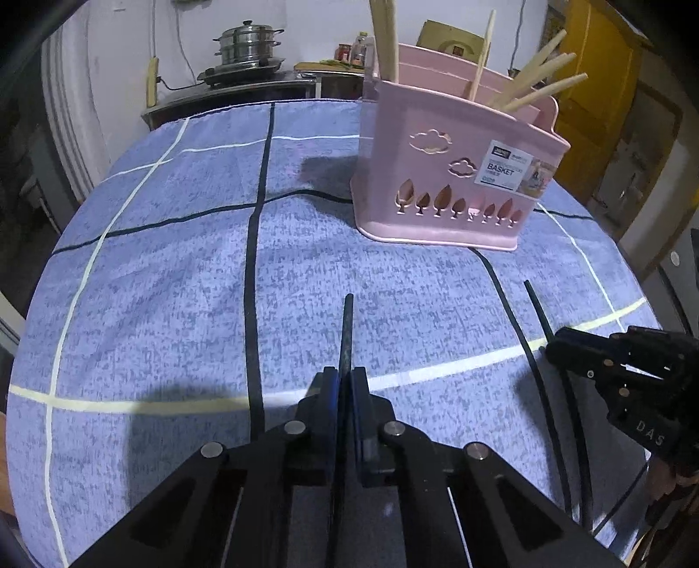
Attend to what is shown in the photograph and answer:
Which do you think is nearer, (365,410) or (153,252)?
(365,410)

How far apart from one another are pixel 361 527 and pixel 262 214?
0.20 m

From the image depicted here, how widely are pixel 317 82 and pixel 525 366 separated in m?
1.10

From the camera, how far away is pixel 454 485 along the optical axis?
0.06 m

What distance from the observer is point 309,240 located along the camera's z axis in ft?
0.57

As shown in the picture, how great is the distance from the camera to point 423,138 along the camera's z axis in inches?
5.02

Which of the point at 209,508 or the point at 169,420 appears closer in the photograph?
the point at 209,508

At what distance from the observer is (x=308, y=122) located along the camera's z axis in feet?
1.05

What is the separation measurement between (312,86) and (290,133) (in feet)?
2.52

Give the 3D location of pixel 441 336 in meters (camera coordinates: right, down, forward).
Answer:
(0.054, 0.018, 0.146)

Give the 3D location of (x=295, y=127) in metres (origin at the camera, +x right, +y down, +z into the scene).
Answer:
(-0.071, -0.246, 0.308)

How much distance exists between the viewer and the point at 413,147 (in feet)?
0.44

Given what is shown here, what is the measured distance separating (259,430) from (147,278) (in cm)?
12.9

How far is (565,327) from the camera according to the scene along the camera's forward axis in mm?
143

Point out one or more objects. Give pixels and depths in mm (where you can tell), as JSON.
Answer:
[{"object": "steamer pot", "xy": [248, 44]}, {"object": "yellow door", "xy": [602, 88]}, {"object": "pink basket", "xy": [454, 184], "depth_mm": 154}, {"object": "black cable", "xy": [576, 437]}]

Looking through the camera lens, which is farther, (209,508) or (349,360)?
(349,360)

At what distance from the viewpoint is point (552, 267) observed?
194 millimetres

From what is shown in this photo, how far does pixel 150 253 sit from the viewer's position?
0.16m
